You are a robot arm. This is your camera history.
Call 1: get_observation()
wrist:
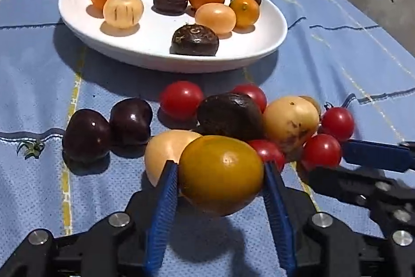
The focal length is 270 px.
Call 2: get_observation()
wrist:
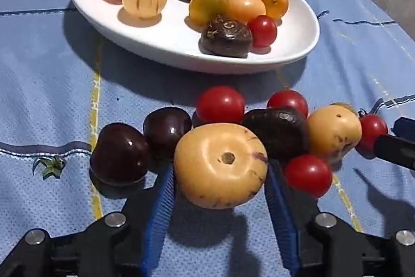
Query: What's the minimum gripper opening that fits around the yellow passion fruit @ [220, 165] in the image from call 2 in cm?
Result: ~3.9 centimetres
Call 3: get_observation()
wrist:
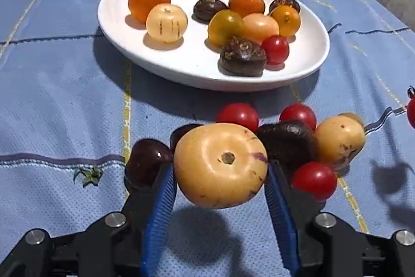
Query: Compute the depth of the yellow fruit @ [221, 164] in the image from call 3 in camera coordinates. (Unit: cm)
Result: ~10.8 centimetres
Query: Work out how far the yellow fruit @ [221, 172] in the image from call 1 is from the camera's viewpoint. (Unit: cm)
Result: ~10.6 centimetres
